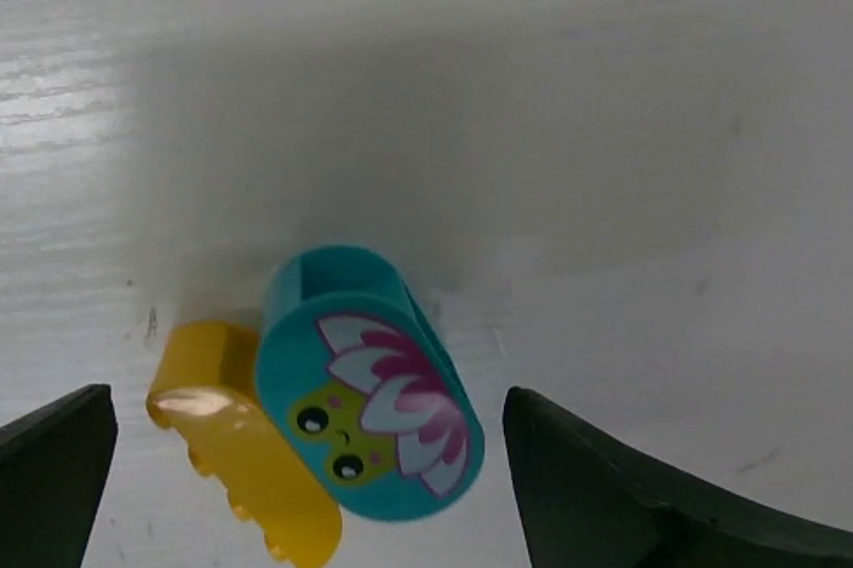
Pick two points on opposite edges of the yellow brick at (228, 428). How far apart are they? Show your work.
True size ≈ 6.4 cm
Opposite edges: (181, 325), (292, 565)
Apparent size = sqrt((292 - 181)^2 + (565 - 325)^2) = 264 px
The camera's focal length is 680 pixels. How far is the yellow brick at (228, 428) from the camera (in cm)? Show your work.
Distance = focal length * true size / apparent size = 680 * 6.4 / 264 = 16.5 cm
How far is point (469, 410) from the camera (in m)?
0.15
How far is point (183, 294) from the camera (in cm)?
16.9
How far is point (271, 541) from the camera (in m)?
0.16
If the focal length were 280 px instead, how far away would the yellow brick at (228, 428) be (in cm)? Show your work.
Distance = focal length * true size / apparent size = 280 * 6.4 / 264 = 6.8 cm
